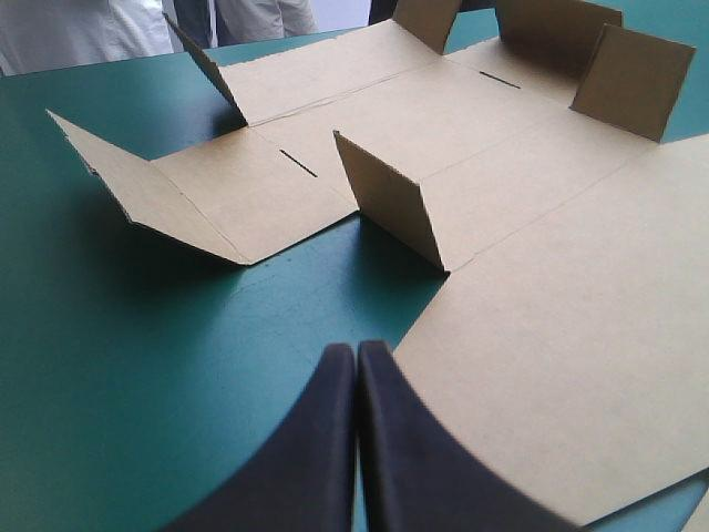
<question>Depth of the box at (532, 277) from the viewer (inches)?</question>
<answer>15.0 in</answer>
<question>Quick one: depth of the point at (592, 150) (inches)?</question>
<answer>19.9 in</answer>
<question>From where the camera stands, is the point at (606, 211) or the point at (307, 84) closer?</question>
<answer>the point at (606, 211)</answer>
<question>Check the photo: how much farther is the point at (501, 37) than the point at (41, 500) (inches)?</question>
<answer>17.5 in</answer>
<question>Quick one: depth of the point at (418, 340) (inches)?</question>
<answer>13.4 in</answer>
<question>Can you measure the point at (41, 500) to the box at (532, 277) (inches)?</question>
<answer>12.4 in</answer>
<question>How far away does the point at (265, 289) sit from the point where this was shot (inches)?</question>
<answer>14.8 in</answer>
